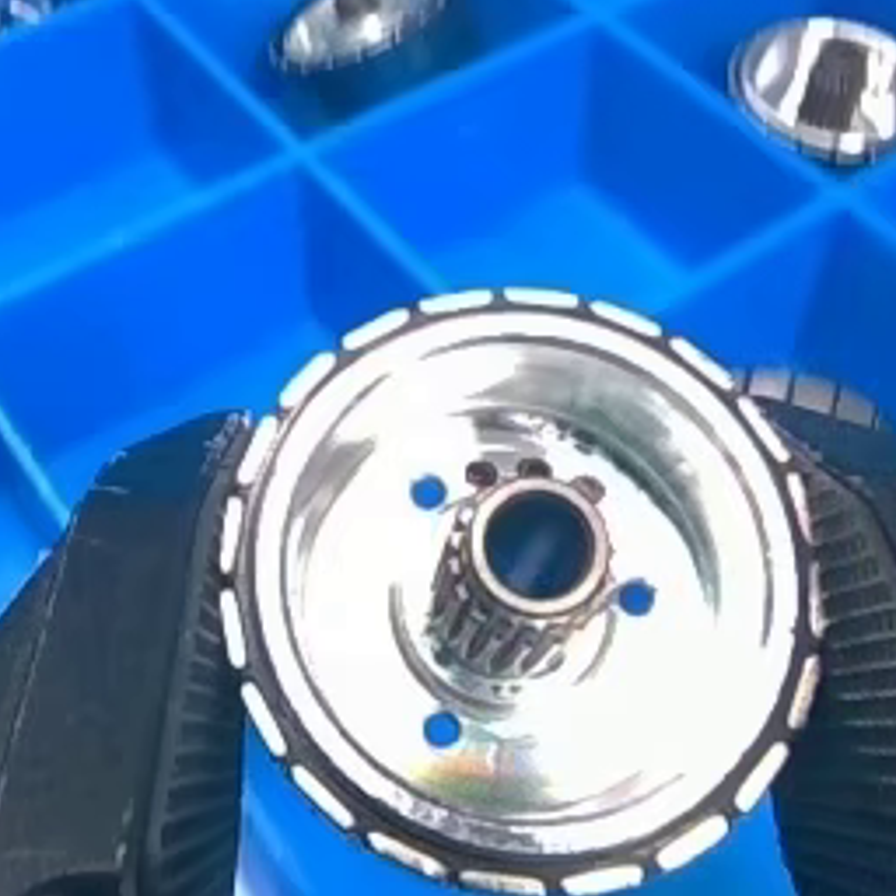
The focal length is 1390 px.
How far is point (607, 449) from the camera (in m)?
0.089
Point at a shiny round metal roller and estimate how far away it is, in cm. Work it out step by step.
Pixel: (523, 572)
Edge pixels: (519, 292), (519, 894)
Apparent size = 894 - 292 = 602 px
Physical size ≈ 3.6 cm
Distance = focal length × physical size / apparent size = 1390 × 3.6 / 602 = 8.3 cm
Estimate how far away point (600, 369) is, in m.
0.089
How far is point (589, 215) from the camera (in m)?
0.224
